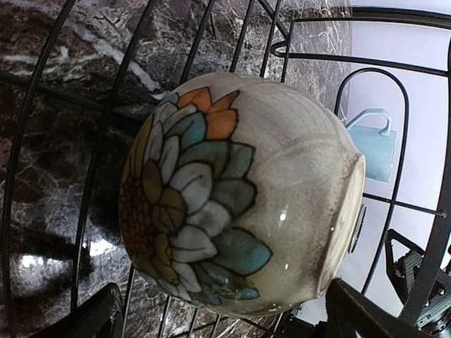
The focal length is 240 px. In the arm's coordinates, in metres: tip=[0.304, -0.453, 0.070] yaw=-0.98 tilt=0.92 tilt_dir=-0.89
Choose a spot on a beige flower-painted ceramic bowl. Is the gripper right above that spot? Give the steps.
Beige flower-painted ceramic bowl: at (242, 186)
Spot straight below the gripper: (147, 249)
Offset right in the picture ≈ -0.008 m (measured parallel to the ground, though from here the point appears right of the landing spot)
Offset up in the picture ≈ 0.057 m
Picture right, in the arm's axes = (cos(yaw), sin(yaw)) = (cos(-0.98), sin(-0.98)) = (0.557, -0.830)
Picture up, in the arm's axes = (-sin(yaw), cos(yaw)) = (0.830, 0.557)
Move = offset right × picture right + offset up × picture up = -0.008 × (0.557, -0.830) + 0.057 × (0.830, 0.557) = (0.043, 0.038) m
New position = tip + move = (0.304, -0.453) + (0.043, 0.038) = (0.347, -0.415) m
Distance to move = √(0.043² + 0.038²) = 0.057 m
Lined up (within 0.02 m)? 0.057 ≥ 0.02, so no
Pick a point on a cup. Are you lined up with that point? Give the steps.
Cup: at (375, 142)
Spot straight below the gripper: (147, 249)
Offset right in the picture ≈ 0.315 m
Offset up in the picture ≈ 0.012 m
Picture right, in the arm's axes = (cos(yaw), sin(yaw)) = (cos(-0.98), sin(-0.98)) = (0.557, -0.830)
Picture up, in the arm's axes = (-sin(yaw), cos(yaw)) = (0.830, 0.557)
Move = offset right × picture right + offset up × picture up = 0.315 × (0.557, -0.830) + 0.012 × (0.830, 0.557) = (0.185, -0.255) m
New position = tip + move = (0.304, -0.453) + (0.185, -0.255) = (0.489, -0.708) m
Distance to move = √(0.185² + (-0.255)²) = 0.315 m
Lined up (within 0.02 m)? 0.315 ≥ 0.02, so no
